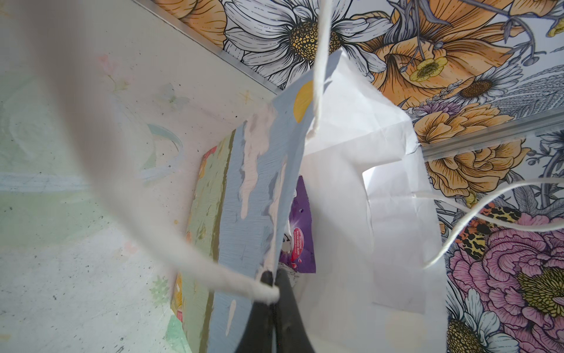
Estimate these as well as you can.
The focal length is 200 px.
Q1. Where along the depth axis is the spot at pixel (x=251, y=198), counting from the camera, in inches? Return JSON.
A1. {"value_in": 5.2}

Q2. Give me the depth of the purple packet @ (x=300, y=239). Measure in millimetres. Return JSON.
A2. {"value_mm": 227}

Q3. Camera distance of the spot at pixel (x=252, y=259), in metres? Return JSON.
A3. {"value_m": 0.106}

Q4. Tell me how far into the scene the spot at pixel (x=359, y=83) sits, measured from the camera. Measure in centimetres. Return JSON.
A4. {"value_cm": 14.5}

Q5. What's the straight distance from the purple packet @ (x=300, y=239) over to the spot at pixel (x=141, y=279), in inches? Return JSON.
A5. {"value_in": 8.3}

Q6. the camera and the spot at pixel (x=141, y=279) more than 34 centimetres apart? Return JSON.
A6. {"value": false}

